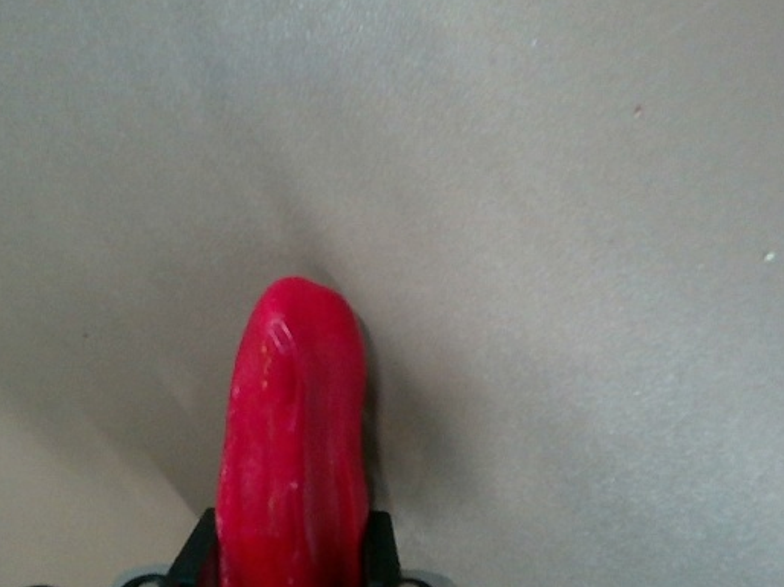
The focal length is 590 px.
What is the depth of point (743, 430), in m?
0.139
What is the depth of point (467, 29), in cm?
13.4
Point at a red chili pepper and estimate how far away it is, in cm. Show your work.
Pixel: (292, 503)
Endpoints: (219, 488), (367, 494)
Apparent span = sqrt((367 - 219)^2 + (494 - 488)^2) = 148 px
Physical span: about 3.5 cm
Distance from the camera = focal length * physical span / apparent span = 590 * 3.5 / 148 = 14.0 cm
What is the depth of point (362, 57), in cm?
13.9
